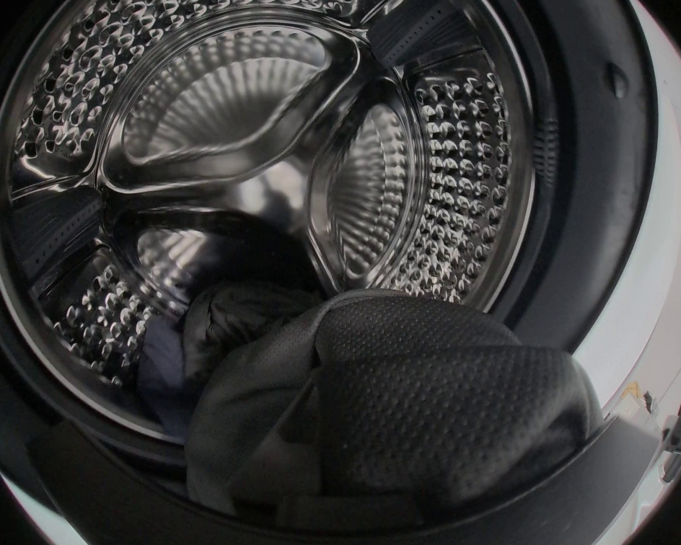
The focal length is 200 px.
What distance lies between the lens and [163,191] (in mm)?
176

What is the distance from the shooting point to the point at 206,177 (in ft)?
0.603

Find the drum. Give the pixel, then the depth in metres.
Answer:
(225, 125), 0.168 metres

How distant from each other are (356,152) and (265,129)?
0.406 feet

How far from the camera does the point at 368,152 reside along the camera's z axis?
255mm

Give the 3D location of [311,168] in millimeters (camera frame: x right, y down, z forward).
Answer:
(-35, -123, 217)

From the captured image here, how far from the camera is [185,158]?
0.552 ft

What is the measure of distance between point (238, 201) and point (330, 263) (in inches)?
6.29

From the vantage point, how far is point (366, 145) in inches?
9.78

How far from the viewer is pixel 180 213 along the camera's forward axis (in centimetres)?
19.4

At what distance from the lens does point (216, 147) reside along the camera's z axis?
17.3 centimetres

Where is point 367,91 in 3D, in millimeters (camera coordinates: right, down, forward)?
(38, -249, 209)

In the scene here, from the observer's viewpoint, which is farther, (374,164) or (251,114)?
(374,164)

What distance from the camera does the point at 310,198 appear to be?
0.773 feet

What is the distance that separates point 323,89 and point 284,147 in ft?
0.312

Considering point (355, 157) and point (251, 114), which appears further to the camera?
point (355, 157)

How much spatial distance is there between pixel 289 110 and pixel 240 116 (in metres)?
0.056
